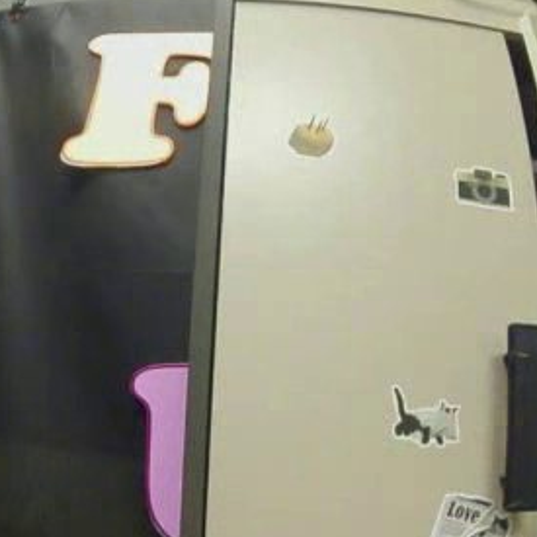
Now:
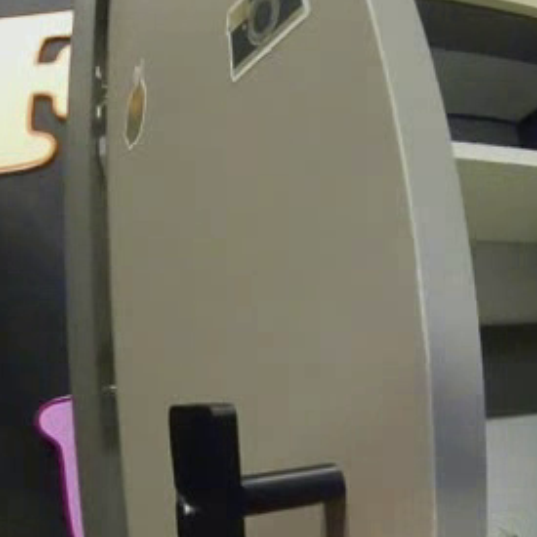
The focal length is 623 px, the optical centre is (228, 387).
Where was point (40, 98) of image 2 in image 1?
[162, 106]
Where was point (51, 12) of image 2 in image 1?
[179, 32]
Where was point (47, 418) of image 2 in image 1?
[142, 383]
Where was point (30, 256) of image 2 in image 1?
[143, 240]
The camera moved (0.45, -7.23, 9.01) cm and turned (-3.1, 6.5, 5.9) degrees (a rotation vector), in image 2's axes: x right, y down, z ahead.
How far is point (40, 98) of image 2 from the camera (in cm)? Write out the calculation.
Match in image 1: (162, 106)
Lens distortion: too large to triangulate
Depth ≈ 71.3 cm
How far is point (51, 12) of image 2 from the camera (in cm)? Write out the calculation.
Match in image 1: (179, 32)
Lens distortion: too large to triangulate
Depth ≈ 71.8 cm
